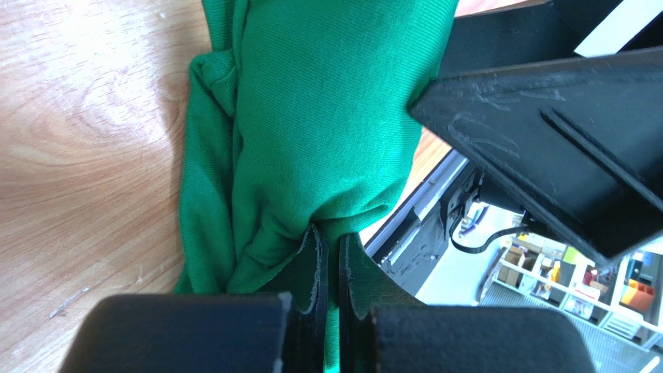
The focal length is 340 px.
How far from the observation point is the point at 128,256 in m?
0.12

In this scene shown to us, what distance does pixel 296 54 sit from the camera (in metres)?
0.10

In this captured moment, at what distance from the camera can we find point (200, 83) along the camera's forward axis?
4.72 inches

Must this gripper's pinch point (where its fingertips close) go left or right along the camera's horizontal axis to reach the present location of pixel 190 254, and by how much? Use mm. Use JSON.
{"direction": "left", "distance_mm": 58}

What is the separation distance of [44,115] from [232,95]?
55mm

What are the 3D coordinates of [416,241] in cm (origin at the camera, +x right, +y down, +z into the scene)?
(8.3, 5.3, 34.8)

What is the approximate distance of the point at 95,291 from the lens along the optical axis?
0.378ft

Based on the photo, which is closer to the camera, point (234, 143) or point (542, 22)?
point (234, 143)

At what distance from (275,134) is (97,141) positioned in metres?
0.05

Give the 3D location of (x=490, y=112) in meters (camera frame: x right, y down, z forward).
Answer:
(0.044, -0.022, 0.096)

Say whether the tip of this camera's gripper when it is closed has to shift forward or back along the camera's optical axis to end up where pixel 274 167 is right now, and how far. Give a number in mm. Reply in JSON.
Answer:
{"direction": "back", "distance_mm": 31}

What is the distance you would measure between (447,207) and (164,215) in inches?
12.03

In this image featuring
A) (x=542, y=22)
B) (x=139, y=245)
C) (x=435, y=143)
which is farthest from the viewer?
(x=435, y=143)

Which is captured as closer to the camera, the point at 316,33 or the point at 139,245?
the point at 316,33

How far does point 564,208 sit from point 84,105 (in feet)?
0.50

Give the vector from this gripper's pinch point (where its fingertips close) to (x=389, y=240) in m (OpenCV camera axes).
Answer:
(0.051, 0.029, 0.167)

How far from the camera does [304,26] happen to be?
103 mm

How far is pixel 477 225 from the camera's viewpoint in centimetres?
51.8

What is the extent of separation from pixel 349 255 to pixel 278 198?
3.6cm

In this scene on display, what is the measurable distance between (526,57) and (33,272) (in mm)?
214

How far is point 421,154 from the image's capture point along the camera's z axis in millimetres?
295

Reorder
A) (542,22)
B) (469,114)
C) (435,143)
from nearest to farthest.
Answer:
(469,114) < (542,22) < (435,143)

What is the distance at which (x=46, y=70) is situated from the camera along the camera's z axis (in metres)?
0.09

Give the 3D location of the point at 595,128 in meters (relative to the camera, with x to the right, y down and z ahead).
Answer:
(0.074, -0.018, 0.095)

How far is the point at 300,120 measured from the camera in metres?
0.11

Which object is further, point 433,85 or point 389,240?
point 389,240

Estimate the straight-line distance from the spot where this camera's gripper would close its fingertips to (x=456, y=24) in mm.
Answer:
112
